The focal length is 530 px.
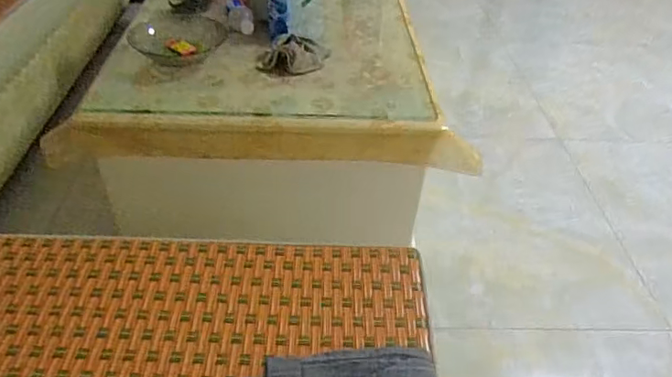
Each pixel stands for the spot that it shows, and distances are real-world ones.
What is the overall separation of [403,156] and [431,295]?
18.02 inches

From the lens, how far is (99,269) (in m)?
0.797

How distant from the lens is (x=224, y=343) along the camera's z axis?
0.715m

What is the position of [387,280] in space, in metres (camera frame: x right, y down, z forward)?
(0.079, 0.140, 0.810)

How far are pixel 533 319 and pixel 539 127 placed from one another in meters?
0.925

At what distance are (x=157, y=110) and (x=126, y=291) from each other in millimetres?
473

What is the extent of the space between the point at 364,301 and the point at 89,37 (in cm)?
194.9

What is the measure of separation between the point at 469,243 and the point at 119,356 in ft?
3.584

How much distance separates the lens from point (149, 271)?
800 mm

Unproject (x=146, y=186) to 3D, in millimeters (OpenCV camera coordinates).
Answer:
(-450, -5, 1259)

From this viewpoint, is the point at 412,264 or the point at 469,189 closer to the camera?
the point at 412,264

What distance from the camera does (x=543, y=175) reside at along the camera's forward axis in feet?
5.830

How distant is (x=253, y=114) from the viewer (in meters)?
1.089

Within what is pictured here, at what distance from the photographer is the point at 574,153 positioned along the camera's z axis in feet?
6.590

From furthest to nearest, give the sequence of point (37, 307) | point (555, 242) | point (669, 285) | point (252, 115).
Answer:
point (555, 242)
point (669, 285)
point (252, 115)
point (37, 307)

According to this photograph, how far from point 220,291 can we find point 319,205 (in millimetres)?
611

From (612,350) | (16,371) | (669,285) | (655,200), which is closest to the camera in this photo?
(16,371)

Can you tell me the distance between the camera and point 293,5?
1323 mm

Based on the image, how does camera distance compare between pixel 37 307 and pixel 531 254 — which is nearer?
pixel 37 307

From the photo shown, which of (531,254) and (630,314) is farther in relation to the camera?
(531,254)

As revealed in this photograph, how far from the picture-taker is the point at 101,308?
29.26 inches

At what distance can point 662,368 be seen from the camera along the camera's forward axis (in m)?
1.225

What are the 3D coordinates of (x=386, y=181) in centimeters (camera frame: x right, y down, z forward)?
(12.8, -1.7, 133.9)
